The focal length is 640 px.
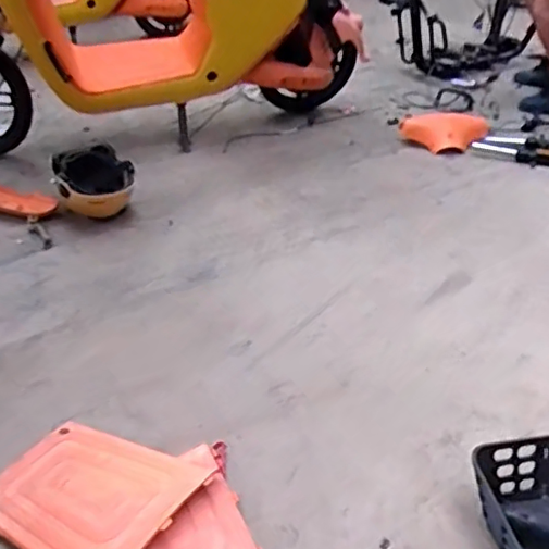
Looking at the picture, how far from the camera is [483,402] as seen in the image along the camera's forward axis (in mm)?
1302

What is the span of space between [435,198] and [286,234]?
20.18 inches

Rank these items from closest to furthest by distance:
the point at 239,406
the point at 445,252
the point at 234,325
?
the point at 239,406, the point at 234,325, the point at 445,252

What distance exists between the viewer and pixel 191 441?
1192 millimetres

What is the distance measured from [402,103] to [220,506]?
200.7 centimetres

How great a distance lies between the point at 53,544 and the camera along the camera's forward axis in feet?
3.186

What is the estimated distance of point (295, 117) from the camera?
2.384 m

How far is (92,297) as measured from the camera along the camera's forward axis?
61.25 inches

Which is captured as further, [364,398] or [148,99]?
[148,99]

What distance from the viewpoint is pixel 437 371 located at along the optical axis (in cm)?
139.8

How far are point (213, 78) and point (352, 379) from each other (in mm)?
1254

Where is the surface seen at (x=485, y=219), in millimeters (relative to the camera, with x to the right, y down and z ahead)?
(604, -158, 1884)

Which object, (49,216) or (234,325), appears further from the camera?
(49,216)

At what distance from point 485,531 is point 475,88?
2.068m

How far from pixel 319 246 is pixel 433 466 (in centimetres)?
72.6

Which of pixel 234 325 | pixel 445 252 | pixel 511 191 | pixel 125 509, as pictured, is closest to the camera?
pixel 125 509

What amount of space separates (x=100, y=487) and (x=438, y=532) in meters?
0.563

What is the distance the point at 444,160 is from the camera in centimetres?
219.3

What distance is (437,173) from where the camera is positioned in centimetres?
210.9

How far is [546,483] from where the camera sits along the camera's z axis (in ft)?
3.625

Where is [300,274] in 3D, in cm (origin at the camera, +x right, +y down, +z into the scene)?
(6.6, 0.0, 164.0)

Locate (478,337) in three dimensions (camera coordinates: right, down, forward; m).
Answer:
(0.465, 0.144, 1.486)

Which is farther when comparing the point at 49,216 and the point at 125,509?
the point at 49,216
